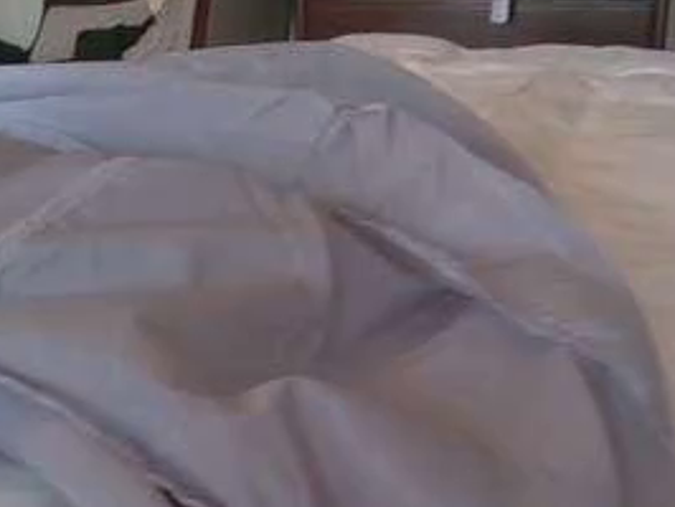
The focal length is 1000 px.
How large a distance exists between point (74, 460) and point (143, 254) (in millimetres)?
82

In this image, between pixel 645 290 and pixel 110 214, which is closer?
pixel 110 214

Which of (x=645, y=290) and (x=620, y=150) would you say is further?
(x=620, y=150)

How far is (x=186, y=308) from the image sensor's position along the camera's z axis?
12.38 inches

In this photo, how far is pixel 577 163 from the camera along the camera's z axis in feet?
2.509

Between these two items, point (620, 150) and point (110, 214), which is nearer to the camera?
point (110, 214)

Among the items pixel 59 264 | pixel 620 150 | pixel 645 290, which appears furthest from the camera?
pixel 620 150

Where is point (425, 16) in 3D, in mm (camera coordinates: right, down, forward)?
(277, -737, 3252)

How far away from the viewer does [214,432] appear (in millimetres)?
245

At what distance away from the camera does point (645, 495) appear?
0.265 metres

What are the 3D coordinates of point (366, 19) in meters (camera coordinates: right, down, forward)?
(0.094, -0.741, 3.307)

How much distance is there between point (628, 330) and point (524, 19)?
9.846 feet

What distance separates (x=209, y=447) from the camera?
242mm

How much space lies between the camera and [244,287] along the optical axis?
328 mm

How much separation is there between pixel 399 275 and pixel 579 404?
4.05 inches

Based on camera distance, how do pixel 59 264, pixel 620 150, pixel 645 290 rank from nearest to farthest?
1. pixel 59 264
2. pixel 645 290
3. pixel 620 150

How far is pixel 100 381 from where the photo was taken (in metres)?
0.275

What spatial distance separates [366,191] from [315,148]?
0.118 ft

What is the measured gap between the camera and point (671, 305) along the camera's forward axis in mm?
469

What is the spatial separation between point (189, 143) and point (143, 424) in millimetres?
212

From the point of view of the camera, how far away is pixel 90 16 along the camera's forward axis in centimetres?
398.1

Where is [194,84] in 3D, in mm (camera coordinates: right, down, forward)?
(-65, -75, 463)

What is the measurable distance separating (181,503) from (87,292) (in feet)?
0.323
